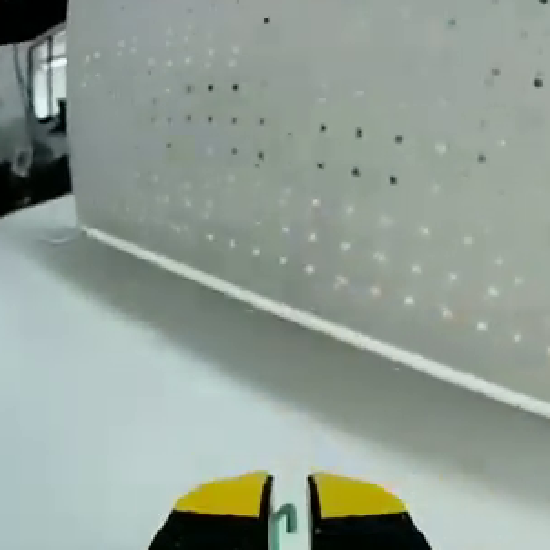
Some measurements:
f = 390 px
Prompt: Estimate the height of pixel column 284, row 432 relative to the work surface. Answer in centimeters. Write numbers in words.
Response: Zero centimetres.

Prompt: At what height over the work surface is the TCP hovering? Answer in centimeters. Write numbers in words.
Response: Six centimetres.

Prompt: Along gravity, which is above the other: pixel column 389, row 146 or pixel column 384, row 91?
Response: Pixel column 384, row 91.

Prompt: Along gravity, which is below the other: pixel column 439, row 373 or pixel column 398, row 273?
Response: Pixel column 439, row 373.

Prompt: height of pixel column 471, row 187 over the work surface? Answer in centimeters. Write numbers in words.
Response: Thirteen centimetres.

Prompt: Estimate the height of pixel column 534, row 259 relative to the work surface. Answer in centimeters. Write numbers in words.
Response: Ten centimetres.

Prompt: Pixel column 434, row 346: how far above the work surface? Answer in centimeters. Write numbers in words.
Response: Two centimetres.

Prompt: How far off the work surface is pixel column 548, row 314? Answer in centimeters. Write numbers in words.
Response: Seven centimetres.

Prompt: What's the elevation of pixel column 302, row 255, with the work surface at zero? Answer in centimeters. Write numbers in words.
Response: Six centimetres.

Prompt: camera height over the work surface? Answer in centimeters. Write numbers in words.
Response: Seventeen centimetres.

